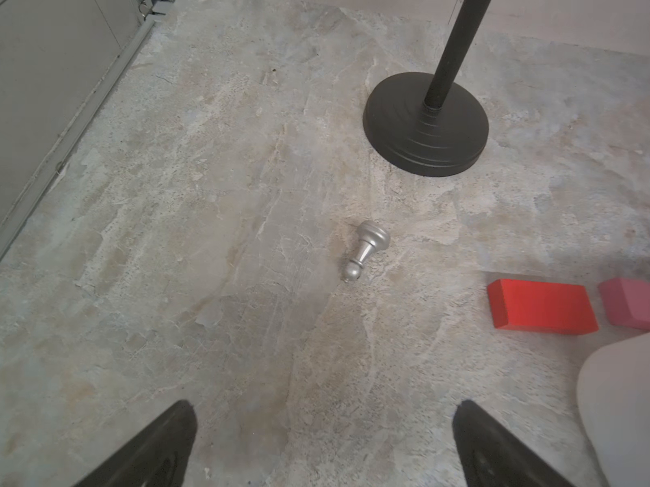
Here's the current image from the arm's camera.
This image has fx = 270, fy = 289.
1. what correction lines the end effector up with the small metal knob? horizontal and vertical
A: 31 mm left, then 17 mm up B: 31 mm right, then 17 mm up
B: 31 mm right, then 17 mm up
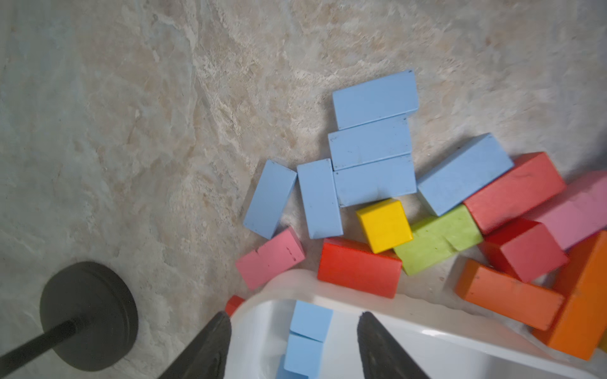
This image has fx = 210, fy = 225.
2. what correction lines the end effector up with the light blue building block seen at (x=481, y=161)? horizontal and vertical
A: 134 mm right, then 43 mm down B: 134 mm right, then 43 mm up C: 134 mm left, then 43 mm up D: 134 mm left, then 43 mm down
B: 134 mm right, then 43 mm up
